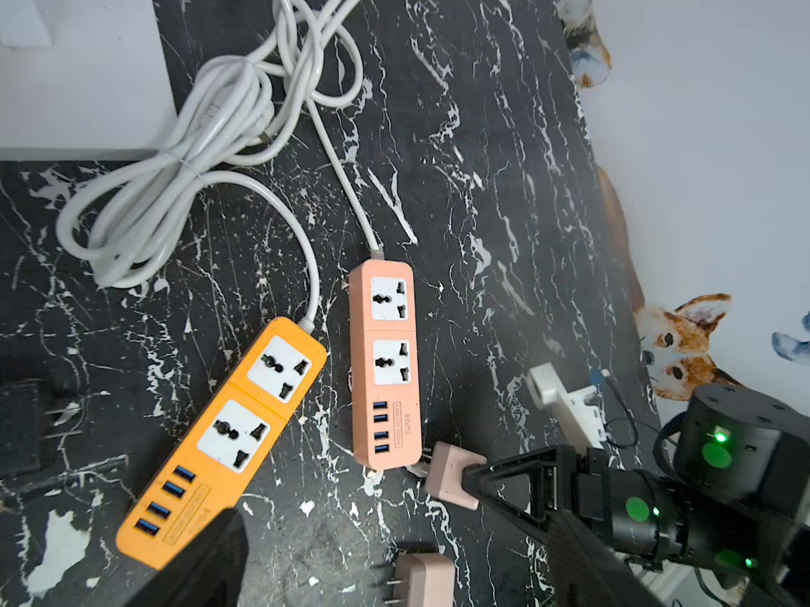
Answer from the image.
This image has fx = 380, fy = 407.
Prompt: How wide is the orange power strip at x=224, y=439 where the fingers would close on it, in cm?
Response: 4.8 cm or so.

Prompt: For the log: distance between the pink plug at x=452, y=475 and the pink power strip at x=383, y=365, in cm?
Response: That's roughly 10.5 cm.

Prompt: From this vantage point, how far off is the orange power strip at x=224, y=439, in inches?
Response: That's 9.5 in.

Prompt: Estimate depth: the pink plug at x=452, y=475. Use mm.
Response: Maybe 313 mm.

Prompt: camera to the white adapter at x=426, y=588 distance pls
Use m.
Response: 0.298 m from the camera.

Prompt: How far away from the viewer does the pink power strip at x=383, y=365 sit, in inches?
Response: Maybe 11.9 in.

